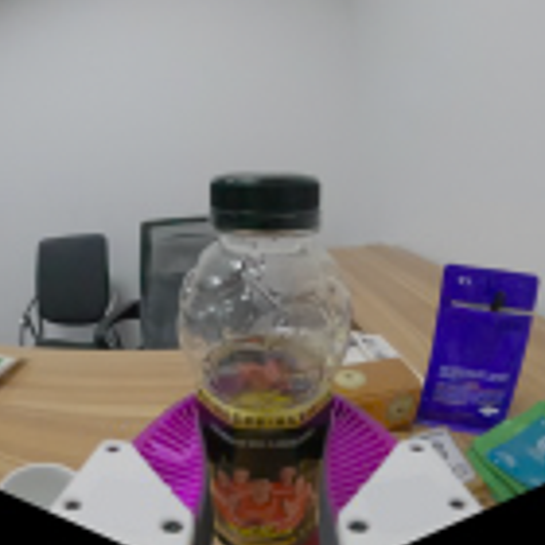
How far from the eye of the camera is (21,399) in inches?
14.94

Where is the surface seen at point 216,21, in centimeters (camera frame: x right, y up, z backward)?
(-27.9, 125.8, -134.5)

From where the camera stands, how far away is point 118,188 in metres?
1.483

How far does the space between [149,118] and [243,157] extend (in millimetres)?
496

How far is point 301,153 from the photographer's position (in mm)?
1588

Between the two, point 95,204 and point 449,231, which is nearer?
point 449,231

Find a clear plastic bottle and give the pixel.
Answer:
[262,328]

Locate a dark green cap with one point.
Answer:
[262,204]

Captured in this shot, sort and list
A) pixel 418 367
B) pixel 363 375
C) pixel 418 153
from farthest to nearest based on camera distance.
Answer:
pixel 418 153
pixel 418 367
pixel 363 375

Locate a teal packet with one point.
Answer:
(539,441)

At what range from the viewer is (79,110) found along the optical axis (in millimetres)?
1345

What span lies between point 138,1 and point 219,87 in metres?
0.724

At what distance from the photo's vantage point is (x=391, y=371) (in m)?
0.358

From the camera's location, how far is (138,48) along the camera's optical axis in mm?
1317

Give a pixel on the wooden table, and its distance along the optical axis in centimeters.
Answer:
(64, 387), 43.2 centimeters

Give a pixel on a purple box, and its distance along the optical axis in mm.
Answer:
(480, 340), 331 mm

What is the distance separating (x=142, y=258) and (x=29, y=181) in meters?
0.886

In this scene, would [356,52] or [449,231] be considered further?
[356,52]

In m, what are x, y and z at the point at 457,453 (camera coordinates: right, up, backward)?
(0.187, -0.184, -0.269)

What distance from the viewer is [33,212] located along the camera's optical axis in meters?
1.420

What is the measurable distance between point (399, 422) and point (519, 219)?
0.705 meters

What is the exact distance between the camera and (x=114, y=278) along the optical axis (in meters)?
1.582
